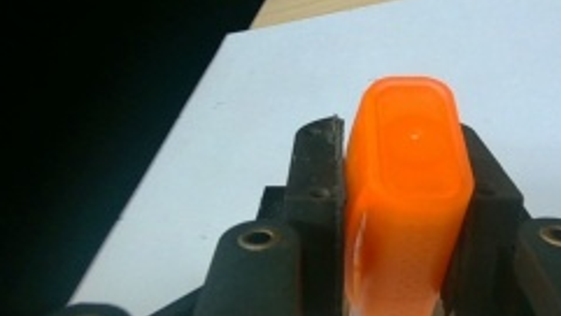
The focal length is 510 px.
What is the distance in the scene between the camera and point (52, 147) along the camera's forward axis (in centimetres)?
105.9

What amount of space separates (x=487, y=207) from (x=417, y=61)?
0.301m

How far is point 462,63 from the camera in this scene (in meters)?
0.325

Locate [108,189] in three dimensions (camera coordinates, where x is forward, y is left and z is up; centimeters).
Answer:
(113.1, 36.4, -6.5)

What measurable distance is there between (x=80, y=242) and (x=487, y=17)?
0.992 metres

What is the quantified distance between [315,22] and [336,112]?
135 millimetres

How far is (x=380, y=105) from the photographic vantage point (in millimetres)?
86

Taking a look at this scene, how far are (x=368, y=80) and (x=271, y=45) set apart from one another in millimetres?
166

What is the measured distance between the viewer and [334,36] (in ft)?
1.477

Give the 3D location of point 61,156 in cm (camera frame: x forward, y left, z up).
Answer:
(107.2, 43.7, 0.5)

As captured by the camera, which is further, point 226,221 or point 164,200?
point 164,200

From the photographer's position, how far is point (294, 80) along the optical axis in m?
0.455

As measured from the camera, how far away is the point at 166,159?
541 mm

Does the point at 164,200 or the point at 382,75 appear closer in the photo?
the point at 382,75

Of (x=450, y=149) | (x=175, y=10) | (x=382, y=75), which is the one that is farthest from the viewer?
(x=175, y=10)

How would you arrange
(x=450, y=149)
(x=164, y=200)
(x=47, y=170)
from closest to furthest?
1. (x=450, y=149)
2. (x=164, y=200)
3. (x=47, y=170)

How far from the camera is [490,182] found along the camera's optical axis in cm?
7.7

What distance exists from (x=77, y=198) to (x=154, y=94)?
27.8 centimetres

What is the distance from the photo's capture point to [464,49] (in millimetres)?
330

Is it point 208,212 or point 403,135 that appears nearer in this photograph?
point 403,135

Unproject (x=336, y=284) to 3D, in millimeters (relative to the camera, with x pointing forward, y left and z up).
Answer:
(80, -9, -20)

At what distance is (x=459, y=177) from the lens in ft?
0.245

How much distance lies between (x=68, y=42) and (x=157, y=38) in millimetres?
194
